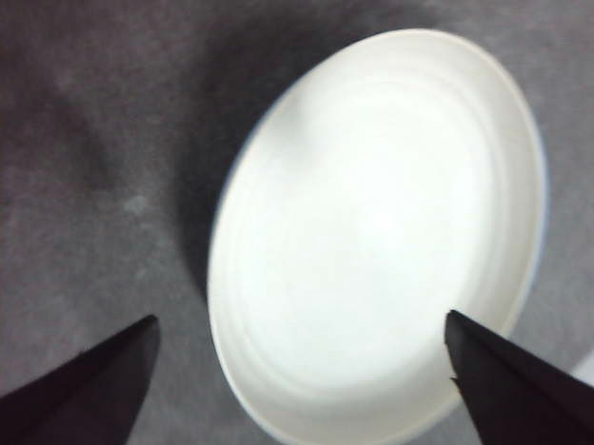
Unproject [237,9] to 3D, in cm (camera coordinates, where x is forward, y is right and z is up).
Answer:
(18.3, -2.5, 9.0)

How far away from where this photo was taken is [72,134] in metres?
0.169

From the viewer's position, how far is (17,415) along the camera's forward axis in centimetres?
7.6

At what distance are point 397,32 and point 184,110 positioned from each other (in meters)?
0.095

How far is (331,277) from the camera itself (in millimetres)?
221

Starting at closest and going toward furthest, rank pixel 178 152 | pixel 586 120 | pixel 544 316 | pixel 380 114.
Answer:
pixel 178 152, pixel 380 114, pixel 586 120, pixel 544 316

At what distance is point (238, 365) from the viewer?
0.194 metres

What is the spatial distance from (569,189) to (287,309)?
22.3 cm

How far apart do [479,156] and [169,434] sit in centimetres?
21.7

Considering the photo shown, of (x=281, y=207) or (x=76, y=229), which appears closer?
(x=76, y=229)

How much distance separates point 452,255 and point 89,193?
7.65 inches

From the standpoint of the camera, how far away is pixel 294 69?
0.199 meters

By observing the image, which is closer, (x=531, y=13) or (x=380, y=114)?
(x=380, y=114)

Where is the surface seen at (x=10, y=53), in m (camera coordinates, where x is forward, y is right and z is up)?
(0.155, -0.102, 0.060)

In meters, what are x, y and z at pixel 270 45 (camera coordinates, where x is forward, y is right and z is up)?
(0.192, -0.012, 0.079)

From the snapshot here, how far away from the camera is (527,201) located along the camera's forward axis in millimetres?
248

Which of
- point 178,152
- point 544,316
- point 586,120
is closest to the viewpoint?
point 178,152

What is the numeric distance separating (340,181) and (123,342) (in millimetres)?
132

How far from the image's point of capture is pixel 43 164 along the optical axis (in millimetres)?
167

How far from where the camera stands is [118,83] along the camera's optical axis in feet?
0.562

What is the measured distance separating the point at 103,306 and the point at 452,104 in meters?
0.193

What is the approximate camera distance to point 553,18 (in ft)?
0.849

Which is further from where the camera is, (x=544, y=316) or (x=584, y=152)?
(x=544, y=316)
